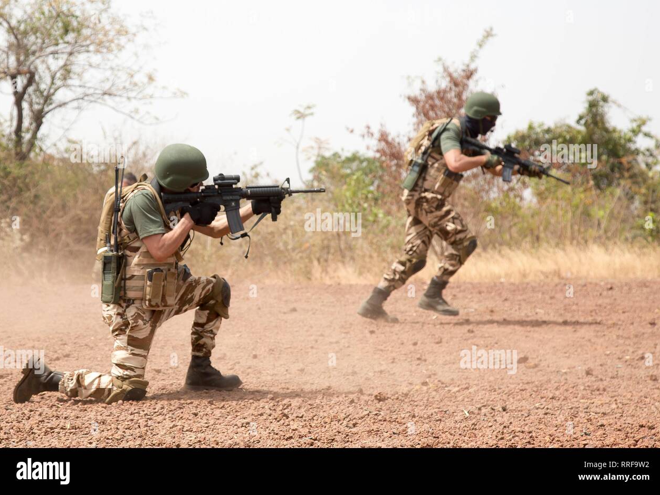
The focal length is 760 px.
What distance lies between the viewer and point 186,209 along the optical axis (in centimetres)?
417

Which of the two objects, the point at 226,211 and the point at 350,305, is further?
the point at 350,305

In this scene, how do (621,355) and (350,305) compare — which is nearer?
(621,355)

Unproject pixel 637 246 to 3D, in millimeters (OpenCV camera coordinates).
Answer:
(4325, -19, 10648)

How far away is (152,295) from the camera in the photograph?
13.6 feet

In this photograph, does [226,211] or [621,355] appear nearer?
[226,211]

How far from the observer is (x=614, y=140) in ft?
50.8

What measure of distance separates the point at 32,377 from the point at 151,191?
48.1 inches

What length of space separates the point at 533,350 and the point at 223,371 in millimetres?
2476

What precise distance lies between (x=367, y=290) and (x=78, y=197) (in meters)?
4.70

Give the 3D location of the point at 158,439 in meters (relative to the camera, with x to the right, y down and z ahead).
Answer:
(-0.79, 0.88, 3.47)

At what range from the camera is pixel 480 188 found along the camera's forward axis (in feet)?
36.1

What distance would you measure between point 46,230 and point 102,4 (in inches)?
147

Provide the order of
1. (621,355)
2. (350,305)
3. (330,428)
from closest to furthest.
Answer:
(330,428) → (621,355) → (350,305)

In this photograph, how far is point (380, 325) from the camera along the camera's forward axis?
272 inches

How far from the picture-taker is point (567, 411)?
4222 millimetres

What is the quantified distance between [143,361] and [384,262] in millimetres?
6275

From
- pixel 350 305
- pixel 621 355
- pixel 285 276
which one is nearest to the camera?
pixel 621 355

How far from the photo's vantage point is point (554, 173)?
38.2 ft

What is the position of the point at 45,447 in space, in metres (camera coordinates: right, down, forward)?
(-1.26, 0.88, 3.36)

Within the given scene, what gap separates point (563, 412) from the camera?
13.8 feet

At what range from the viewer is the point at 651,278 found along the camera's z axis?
30.6ft

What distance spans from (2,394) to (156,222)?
1.55m
